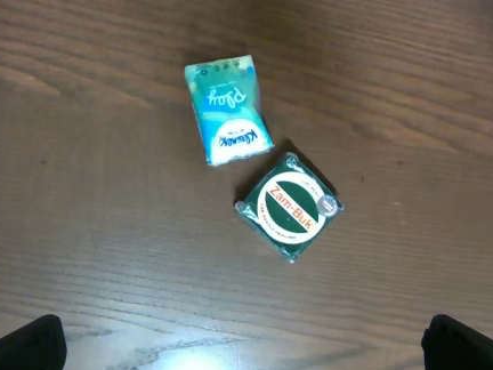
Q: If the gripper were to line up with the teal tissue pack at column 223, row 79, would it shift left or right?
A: left
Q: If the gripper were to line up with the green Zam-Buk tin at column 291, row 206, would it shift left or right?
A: right
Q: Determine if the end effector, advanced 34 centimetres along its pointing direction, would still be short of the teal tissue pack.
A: no
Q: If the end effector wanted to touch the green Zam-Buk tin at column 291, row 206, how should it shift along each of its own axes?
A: right 3.8 centimetres / down 5.5 centimetres / forward 19.0 centimetres
